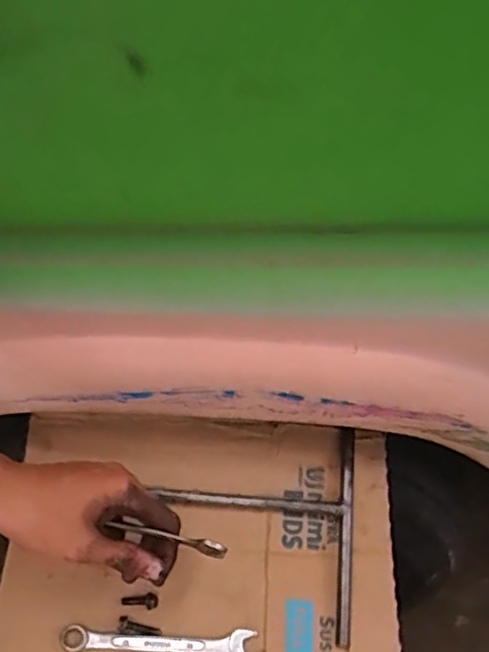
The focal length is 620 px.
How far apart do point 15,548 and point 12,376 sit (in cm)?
13.3

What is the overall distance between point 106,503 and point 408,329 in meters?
0.212

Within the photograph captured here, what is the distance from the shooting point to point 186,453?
484 mm

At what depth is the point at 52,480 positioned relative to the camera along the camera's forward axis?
0.371 meters

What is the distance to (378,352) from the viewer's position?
397mm

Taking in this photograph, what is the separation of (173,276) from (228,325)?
4.6cm

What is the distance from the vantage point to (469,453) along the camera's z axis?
0.455 m

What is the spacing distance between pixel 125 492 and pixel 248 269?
0.157 meters

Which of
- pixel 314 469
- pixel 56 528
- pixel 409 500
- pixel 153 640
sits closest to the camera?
pixel 56 528

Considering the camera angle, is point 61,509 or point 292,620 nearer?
point 61,509

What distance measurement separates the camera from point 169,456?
19.02 inches

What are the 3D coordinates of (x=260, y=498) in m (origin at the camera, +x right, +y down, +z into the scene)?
(0.012, 0.133, 0.464)

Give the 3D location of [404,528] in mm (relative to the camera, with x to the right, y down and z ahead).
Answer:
(143, 183, 548)

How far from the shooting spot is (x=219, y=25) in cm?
34.0

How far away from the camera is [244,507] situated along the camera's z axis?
46.4cm

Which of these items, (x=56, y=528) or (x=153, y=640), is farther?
(x=153, y=640)

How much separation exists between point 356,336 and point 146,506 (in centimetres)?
17.1

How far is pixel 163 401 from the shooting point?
0.431m

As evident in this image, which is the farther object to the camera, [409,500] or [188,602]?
[409,500]

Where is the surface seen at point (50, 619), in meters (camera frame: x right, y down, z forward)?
(-0.141, 0.212, 0.416)

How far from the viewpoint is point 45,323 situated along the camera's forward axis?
0.419 metres

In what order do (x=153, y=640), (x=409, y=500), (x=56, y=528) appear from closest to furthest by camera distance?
(x=56, y=528) < (x=153, y=640) < (x=409, y=500)

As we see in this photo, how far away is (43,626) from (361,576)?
233 mm
